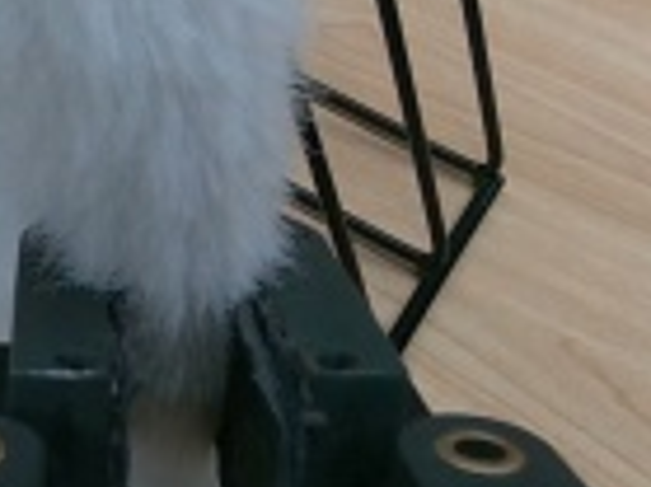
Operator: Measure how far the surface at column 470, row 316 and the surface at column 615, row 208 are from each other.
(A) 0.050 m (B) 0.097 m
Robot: A
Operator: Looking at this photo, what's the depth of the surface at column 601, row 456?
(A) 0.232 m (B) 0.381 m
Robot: A
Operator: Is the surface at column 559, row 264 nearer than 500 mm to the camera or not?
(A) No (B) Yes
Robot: B
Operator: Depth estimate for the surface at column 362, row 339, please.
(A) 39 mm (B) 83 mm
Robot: B
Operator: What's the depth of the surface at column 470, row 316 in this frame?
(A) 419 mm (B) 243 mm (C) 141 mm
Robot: B
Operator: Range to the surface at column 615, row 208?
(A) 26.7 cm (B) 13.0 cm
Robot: A
